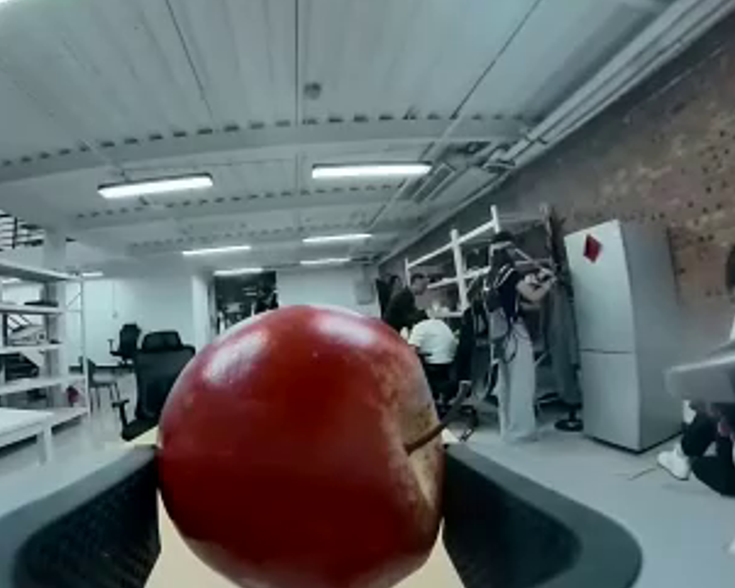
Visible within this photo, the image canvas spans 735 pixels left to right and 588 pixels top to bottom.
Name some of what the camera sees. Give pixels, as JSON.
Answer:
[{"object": "apple", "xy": [301, 457]}]

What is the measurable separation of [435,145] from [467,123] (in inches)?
20.33

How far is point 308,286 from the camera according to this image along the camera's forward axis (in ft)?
17.730

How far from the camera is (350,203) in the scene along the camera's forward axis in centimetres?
469.3

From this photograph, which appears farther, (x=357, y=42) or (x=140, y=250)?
(x=140, y=250)

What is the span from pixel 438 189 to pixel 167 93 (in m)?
3.175

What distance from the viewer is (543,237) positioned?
3.649 meters

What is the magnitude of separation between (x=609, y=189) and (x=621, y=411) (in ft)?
5.725

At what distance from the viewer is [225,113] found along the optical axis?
2648mm

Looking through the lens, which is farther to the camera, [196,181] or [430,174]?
[430,174]

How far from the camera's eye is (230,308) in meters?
4.857

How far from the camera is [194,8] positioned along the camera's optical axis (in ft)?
5.137

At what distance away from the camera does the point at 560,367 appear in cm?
294.1

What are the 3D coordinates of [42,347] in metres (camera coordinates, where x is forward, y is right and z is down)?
(2.849, -3.250, 0.595)

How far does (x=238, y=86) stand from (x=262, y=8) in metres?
0.754

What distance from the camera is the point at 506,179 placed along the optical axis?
165.75 inches

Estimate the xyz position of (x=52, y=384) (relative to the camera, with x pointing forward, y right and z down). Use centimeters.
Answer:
(315.4, -345.7, 107.4)

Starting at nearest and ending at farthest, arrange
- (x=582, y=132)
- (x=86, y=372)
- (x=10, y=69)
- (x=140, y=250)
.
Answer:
(x=10, y=69) < (x=582, y=132) < (x=86, y=372) < (x=140, y=250)
